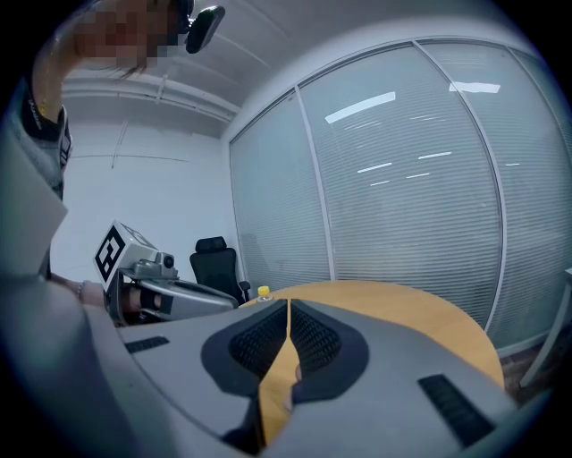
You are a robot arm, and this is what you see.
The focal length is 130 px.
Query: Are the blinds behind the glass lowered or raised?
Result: Lowered.
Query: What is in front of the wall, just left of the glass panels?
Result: It is a black office chair.
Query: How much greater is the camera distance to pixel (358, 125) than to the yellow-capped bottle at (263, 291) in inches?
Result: About 8.3 in
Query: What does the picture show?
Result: A wide-angle view over a gripper's jaws shows a person with a second device by a round wooden table, in a white room with large glass panels.
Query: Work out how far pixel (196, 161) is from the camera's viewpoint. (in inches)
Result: About 57.5 in
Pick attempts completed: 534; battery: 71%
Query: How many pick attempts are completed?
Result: 534 pick attempts have been completed.
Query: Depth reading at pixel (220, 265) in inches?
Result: About 55.5 in
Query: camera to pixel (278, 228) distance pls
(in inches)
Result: About 45.3 in
